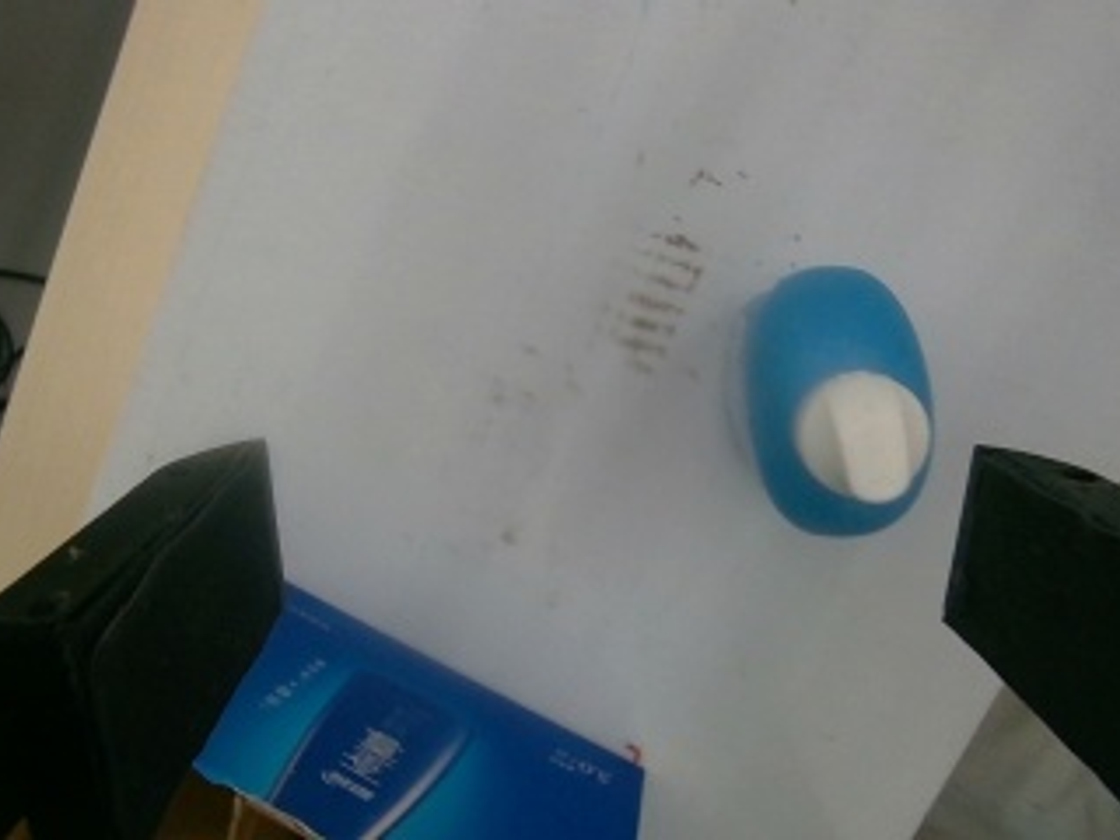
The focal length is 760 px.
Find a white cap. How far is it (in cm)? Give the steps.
Location: (862, 432)
Opposite edges: (807, 407), (923, 465)
Size in the image = sqrt((923 - 807)^2 + (465 - 407)^2) = 130 px
Physical size ≈ 3.3 cm
Distance from the camera = focal length * physical size / size in the image = 760 * 3.3 / 130 = 19.3 cm
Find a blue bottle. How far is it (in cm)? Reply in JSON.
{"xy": [838, 390], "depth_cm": 20.2}
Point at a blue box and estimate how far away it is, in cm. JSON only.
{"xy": [362, 743], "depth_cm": 33.2}
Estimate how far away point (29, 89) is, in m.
1.201
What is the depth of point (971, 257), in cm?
36.2
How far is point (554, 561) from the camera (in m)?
0.412
